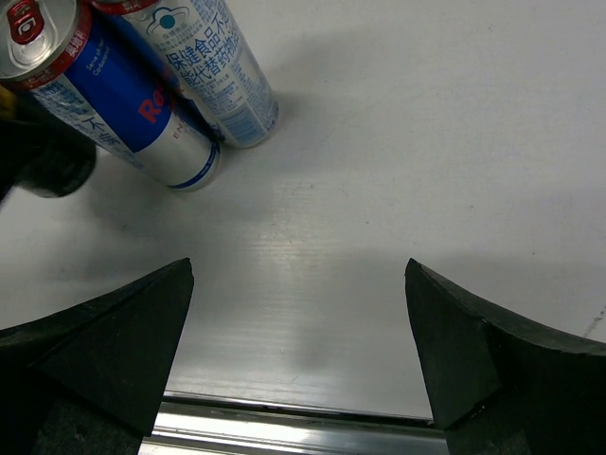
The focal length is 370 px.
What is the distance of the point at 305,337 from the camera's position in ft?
0.74

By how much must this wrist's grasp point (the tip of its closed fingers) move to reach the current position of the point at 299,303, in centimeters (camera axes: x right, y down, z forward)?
(-0.2, 3.0, 8.3)

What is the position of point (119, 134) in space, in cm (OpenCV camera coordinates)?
(-9.9, -4.8, 19.2)

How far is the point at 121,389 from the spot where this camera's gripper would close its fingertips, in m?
0.07

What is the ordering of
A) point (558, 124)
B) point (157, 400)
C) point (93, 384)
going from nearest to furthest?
point (93, 384) < point (157, 400) < point (558, 124)

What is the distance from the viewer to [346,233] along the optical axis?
23.7 cm

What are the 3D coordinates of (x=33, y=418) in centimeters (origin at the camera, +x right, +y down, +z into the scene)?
(-5.0, 3.5, 6.7)

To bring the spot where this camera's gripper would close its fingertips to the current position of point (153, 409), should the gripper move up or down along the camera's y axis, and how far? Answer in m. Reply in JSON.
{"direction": "down", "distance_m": 0.039}

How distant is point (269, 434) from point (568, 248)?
0.20 metres

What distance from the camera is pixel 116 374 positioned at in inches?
3.67

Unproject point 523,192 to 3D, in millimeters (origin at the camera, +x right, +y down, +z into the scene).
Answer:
(126, -19, 219)

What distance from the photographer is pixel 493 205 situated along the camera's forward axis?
0.22 meters

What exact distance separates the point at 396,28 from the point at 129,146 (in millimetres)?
200

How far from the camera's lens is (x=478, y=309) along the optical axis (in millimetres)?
94

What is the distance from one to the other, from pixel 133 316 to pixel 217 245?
155mm

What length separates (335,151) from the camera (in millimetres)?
254

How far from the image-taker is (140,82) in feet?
0.60

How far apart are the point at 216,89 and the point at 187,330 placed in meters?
0.15

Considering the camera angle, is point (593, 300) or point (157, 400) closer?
point (157, 400)

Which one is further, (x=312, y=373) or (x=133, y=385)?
(x=312, y=373)

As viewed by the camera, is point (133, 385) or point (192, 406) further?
point (192, 406)

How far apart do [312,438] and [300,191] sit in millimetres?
151

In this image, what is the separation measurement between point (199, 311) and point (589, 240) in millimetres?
237

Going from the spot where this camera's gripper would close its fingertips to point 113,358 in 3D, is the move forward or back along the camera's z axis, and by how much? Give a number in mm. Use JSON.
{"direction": "back", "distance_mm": 58}

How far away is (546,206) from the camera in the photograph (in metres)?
0.21

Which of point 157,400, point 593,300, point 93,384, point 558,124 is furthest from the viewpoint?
point 558,124

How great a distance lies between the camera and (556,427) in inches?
2.41
